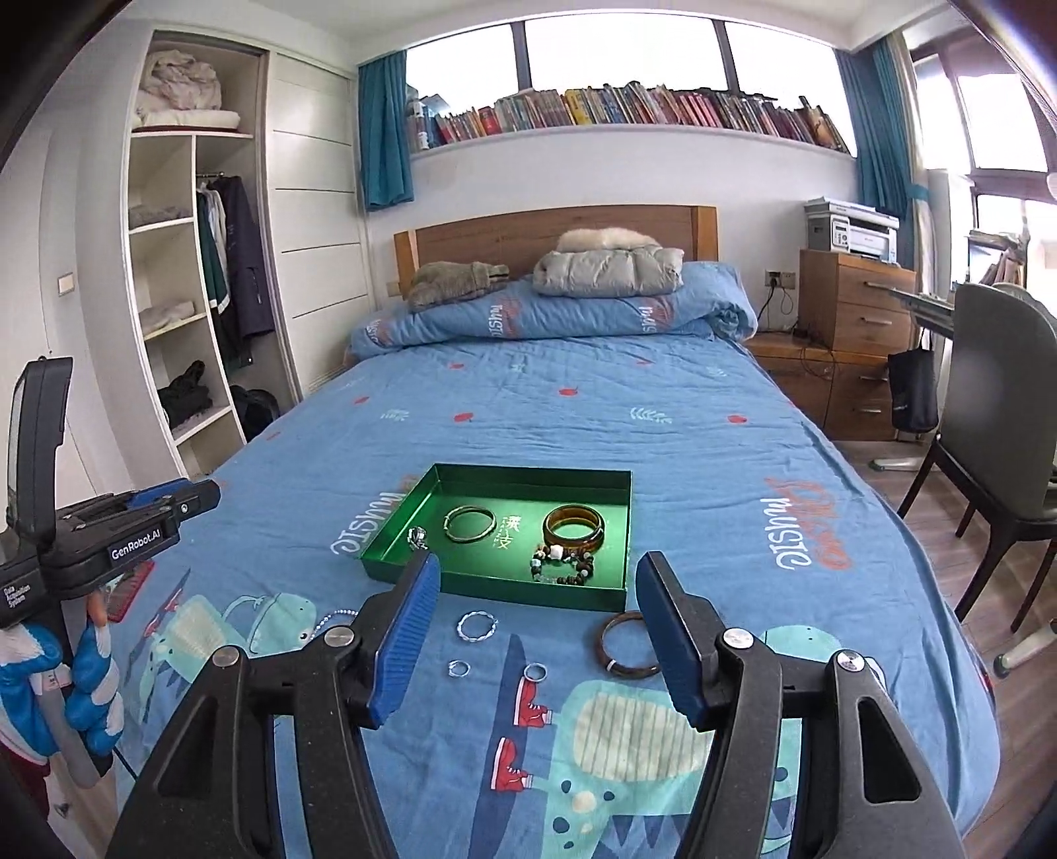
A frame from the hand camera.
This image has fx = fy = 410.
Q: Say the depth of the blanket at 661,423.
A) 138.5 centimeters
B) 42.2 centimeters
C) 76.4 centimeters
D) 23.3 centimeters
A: C)
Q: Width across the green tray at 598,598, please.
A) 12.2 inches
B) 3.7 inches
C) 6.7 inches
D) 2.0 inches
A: A)
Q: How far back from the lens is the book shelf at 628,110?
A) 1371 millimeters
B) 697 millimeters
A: A)
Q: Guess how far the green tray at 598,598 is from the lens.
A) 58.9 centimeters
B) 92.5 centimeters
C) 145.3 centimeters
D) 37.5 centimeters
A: D)
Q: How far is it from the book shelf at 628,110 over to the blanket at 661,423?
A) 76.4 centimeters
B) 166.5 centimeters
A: B)
